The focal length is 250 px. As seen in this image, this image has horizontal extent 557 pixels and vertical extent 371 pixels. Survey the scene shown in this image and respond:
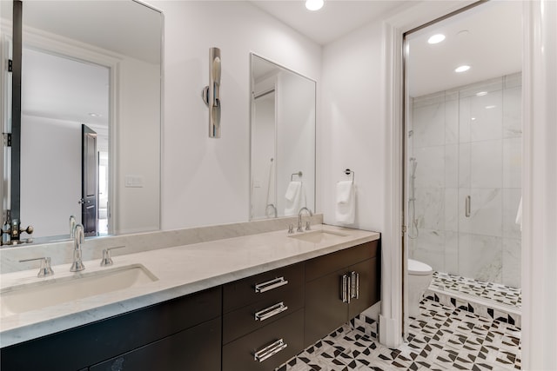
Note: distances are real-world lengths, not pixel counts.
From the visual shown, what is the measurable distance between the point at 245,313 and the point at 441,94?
3.60 metres

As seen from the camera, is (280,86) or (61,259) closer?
(61,259)

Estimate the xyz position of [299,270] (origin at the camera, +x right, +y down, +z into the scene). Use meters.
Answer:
(0.11, 0.45, 1.34)

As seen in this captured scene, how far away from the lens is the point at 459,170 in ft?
10.4

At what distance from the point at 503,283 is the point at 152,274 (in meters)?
3.62

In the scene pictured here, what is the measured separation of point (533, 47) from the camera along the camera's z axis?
1.22 meters

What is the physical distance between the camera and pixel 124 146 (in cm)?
132

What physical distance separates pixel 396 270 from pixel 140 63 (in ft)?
6.91

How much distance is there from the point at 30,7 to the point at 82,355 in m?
1.41

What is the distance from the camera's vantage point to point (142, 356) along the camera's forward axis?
0.83 m

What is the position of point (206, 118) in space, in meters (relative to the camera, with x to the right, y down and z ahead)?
(-0.45, -0.42, 1.59)

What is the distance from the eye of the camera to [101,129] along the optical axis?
1.25 meters

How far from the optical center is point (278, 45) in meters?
2.01

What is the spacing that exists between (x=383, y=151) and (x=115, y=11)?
1.83 metres

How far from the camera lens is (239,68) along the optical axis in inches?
69.7

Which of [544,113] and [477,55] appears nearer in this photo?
[544,113]

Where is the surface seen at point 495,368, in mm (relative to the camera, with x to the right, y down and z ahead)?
(1372, 1160, 1605)

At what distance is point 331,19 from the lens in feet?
6.50

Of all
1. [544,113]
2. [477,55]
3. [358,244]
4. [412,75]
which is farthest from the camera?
[412,75]

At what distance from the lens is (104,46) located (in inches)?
50.3

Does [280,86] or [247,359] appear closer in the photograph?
[247,359]

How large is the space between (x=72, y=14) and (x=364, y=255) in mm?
2110

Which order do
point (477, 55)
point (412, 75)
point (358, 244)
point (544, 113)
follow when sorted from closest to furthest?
point (544, 113)
point (358, 244)
point (477, 55)
point (412, 75)
